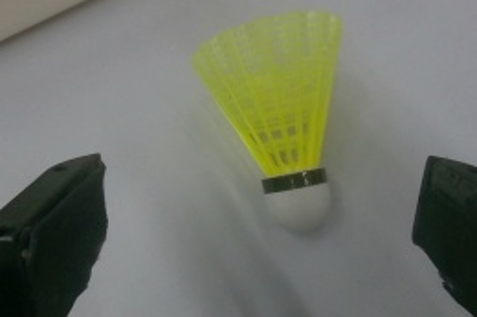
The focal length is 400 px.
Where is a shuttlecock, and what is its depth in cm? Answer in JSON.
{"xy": [285, 120], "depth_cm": 15.3}
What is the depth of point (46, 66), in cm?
20.7
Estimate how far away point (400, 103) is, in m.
0.19
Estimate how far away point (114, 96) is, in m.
0.20
